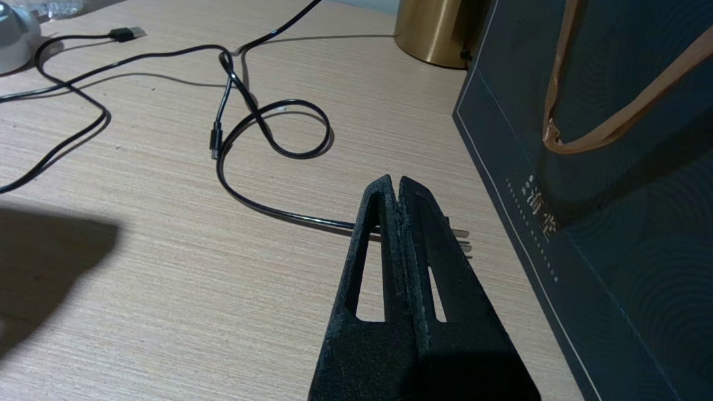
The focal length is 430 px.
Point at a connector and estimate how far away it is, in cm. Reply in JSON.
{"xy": [123, 35], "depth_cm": 41.4}
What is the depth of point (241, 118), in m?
0.360
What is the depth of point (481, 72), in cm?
34.3
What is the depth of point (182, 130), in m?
0.340
